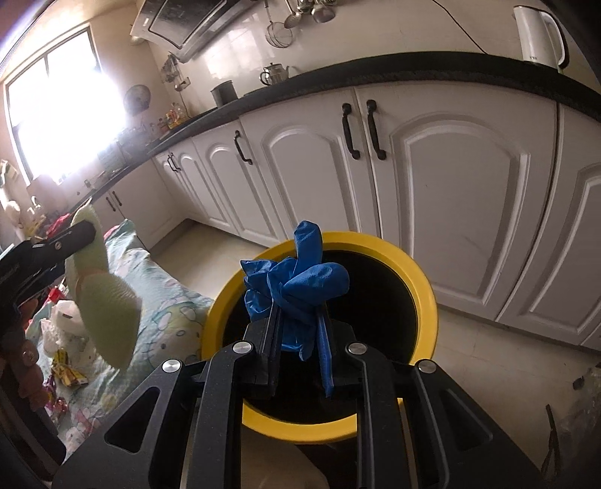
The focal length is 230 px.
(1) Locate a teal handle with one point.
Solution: I can't see the teal handle here.
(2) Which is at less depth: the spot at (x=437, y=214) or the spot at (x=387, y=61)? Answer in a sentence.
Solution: In this photo, of the spot at (x=437, y=214) and the spot at (x=387, y=61), the one closer to the camera is the spot at (x=387, y=61).
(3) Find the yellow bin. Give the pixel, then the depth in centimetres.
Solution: (x=421, y=278), 23 cm
